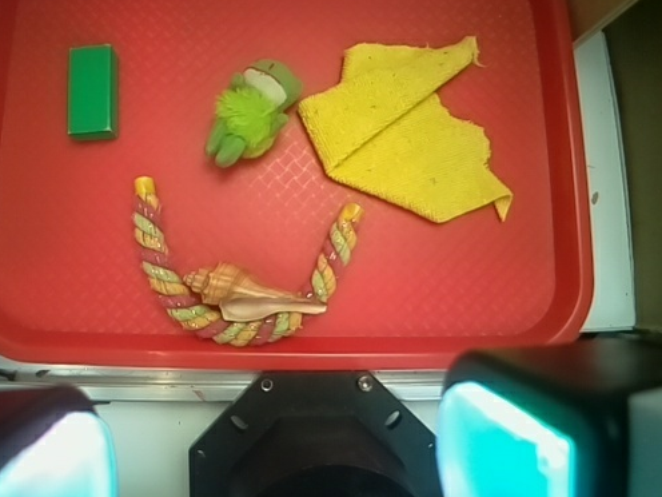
Range to the fuzzy light-green plush toy (mm)? No need to be exact. Format: JSON
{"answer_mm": 273}
Range to the rumpled yellow cloth (mm)? No need to be exact. Format: JSON
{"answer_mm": 301}
Range to the green block (mm)? No need to be exact. Format: JSON
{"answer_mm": 288}
Range to the red tray (mm)? No need to be exact. Format: JSON
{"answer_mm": 280}
How long is it, the green block (mm)? No need to be exact. Format: JSON
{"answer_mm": 64}
Can I get the width of the green block (mm)? No need to be exact. Format: JSON
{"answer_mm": 33}
how far the rumpled yellow cloth at (415, 138) from the green block at (91, 90)
Use mm. No need to be exact. Format: JSON
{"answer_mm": 221}
